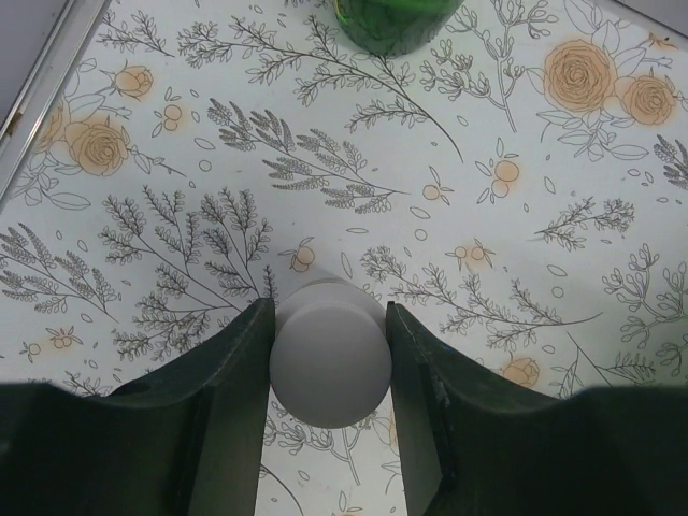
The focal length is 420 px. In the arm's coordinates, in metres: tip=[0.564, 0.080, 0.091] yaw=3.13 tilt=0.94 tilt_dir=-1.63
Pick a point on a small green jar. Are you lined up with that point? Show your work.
Small green jar: at (388, 27)
Going straight down, the gripper lands at: (331, 312)
Error right in the picture ≈ 0.028 m
Error up in the picture ≈ 0.132 m
Picture right, in the arm's axes = (cos(yaw), sin(yaw)) = (cos(3.13), sin(3.13)) = (-1.000, 0.012)
Picture up, in the arm's axes = (-sin(yaw), cos(yaw)) = (-0.012, -1.000)
Move = error right × picture right + error up × picture up = 0.028 × (-1.000, 0.012) + 0.132 × (-0.012, -1.000) = (-0.030, -0.132) m
Goal = tip + move = (0.564, 0.080) + (-0.030, -0.132) = (0.534, -0.052) m
Length of the move = √((-0.030)² + (-0.132)²) = 0.135 m
Lined up (within 0.02 m)? 0.135 ≥ 0.02, so no
